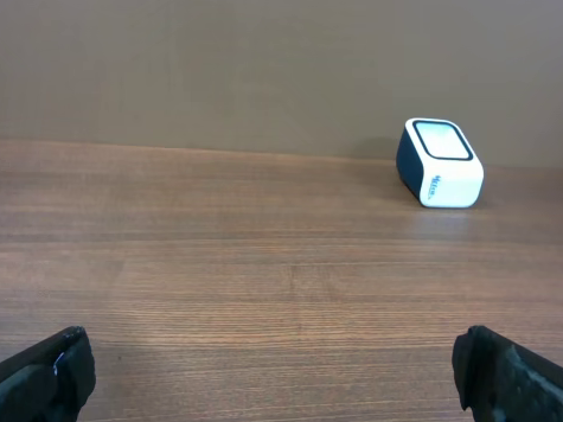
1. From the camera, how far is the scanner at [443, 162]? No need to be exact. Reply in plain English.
Seen from the camera, the scanner at [443, 162] lies at a depth of 0.51 m.
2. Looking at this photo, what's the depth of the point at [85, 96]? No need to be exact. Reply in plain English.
Along the camera's viewing axis, the point at [85, 96] is 0.56 m out.
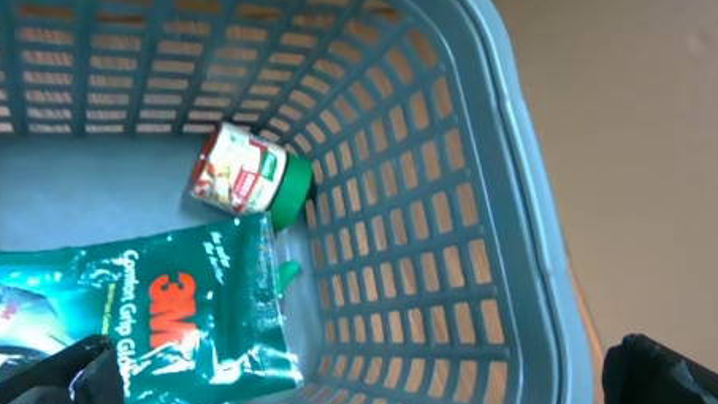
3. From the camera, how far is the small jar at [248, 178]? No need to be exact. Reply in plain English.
Seen from the camera, the small jar at [248, 178] lies at a depth of 0.39 m.
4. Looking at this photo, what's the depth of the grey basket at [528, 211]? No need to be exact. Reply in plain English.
Along the camera's viewing axis, the grey basket at [528, 211] is 0.28 m out.
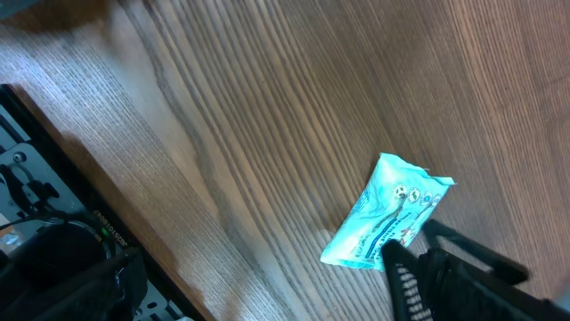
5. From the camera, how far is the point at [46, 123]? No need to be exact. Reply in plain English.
Seen from the camera, the point at [46, 123] lies at a depth of 0.26 m.
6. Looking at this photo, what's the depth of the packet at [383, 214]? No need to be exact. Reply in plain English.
Along the camera's viewing axis, the packet at [383, 214] is 0.25 m out.
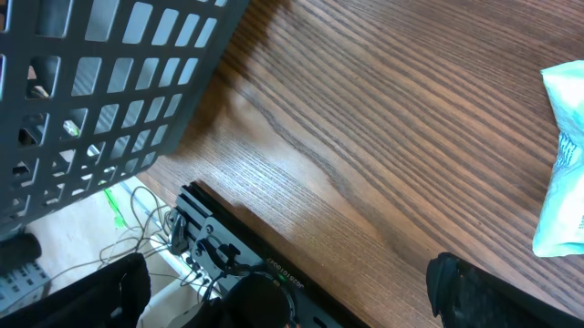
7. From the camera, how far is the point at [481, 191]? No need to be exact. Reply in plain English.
Seen from the camera, the point at [481, 191] lies at a depth of 0.22 m.
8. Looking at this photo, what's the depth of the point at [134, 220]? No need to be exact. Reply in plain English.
Along the camera's viewing axis, the point at [134, 220] is 1.86 m out.
